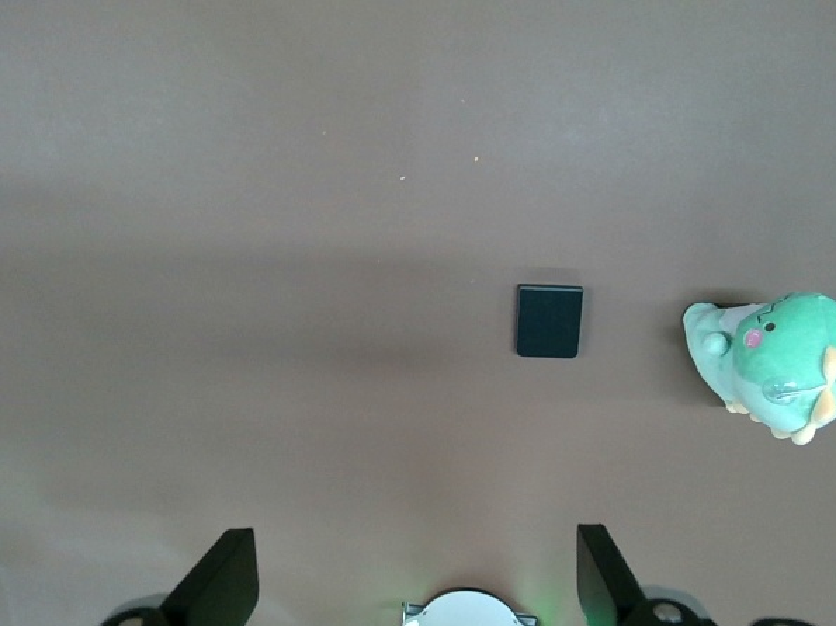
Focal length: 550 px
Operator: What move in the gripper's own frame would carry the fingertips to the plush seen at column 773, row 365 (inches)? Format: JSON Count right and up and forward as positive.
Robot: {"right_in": 11.3, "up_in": 0.1, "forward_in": 11.7}
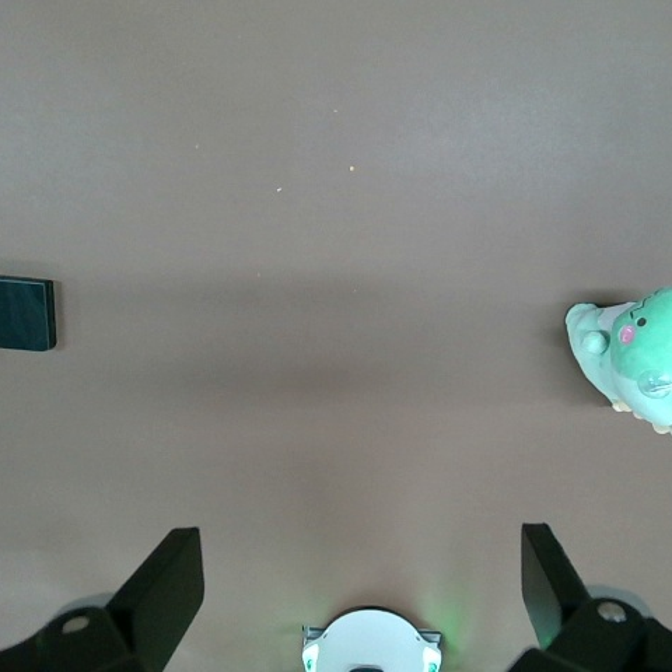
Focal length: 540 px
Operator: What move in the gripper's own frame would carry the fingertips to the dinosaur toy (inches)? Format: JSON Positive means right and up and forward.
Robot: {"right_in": 9.2, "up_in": 0.3, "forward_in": 11.5}
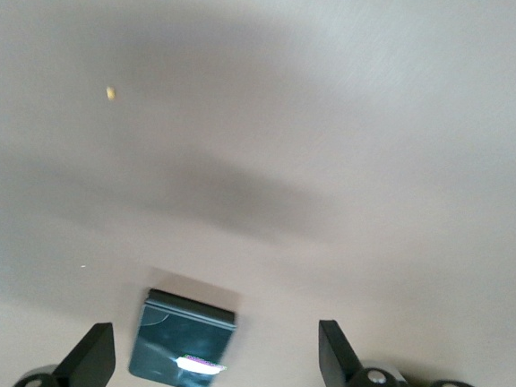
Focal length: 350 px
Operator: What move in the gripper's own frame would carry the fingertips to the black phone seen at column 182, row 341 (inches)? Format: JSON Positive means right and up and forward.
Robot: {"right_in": -1.3, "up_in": -2.4, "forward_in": 3.9}
